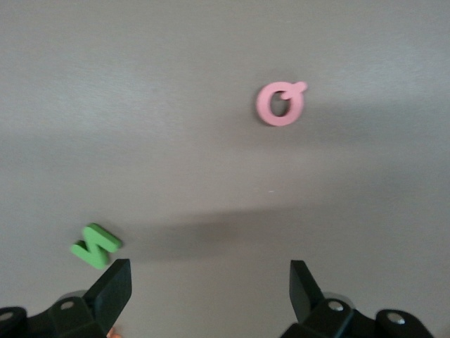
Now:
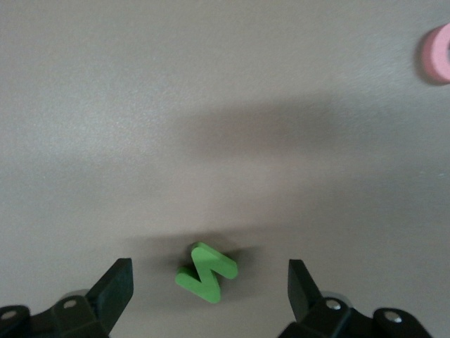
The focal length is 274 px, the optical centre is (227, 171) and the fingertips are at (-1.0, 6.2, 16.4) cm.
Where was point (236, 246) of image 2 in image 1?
[120, 228]
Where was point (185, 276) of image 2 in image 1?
[78, 247]
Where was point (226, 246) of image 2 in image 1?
[112, 228]
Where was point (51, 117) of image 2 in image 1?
out of view
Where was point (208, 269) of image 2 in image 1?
[95, 243]
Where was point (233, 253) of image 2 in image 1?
[118, 234]
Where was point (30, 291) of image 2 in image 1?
out of view
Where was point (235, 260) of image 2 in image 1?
[119, 239]
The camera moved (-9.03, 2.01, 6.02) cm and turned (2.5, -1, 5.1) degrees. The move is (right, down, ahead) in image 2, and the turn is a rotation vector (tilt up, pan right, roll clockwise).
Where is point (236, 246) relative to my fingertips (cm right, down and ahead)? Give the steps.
In image 1: (120, 228)
Lens distortion: small
Corrected for the turn = (120, 228) rotated by (-2.5, 1, -5.1) degrees = (130, 249)
Parallax in x = 130 - 236 = -106 px
Pixels from centre = 130 - 227 = -97 px
Depth = (focal length * move right - pixels from centre * move ahead) / parallax = (274 * (-9.03) - (-97) * 6.02) / (-106) = (-2474.22 - (-583.94)) / (-106) = -1890.28 / (-106) = 17.8 cm
Right of the camera = (x - centre x) * depth / focal length = (236 - 227) * 17.8 / 274 = 0.6 cm
Down from the camera = (y - centre y) * depth / focal length = (246 - 171) * 17.8 / 274 = 4.9 cm
From the fingertips = (right, down, depth) - fingertips = (0.6, 4.9, 17.8) - (-1.0, 6.2, 16.4) = (1.6, -1.3, 1.4) cm
Between the fingers? maybe
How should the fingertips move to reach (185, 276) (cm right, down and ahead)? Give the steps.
In image 1: (78, 247)
Lens distortion: small
Corrected for the turn = (78, 247) rotated by (-2.5, 1, -5.1) degrees = (90, 272)
Parallax in x = 90 - 185 = -95 px
Pixels from centre = 90 - 227 = -137 px
Depth = (focal length * move right - pixels from centre * move ahead) / parallax = (274 * (-9.03) - (-137) * 6.02) / (-95) = (-2474.22 - (-824.74)) / (-95) = -1649.48 / (-95) = 17.4 cm
Right of the camera = (x - centre x) * depth / focal length = (185 - 227) * 17.4 / 274 = -2.7 cm
Down from the camera = (y - centre y) * depth / focal length = (276 - 171) * 17.4 / 274 = 6.7 cm
From the fingertips = (right, down, depth) - fingertips = (-2.7, 6.7, 17.4) - (-1.0, 6.2, 16.4) = (-1.7, 0.5, 1.0) cm
Between the fingers? maybe
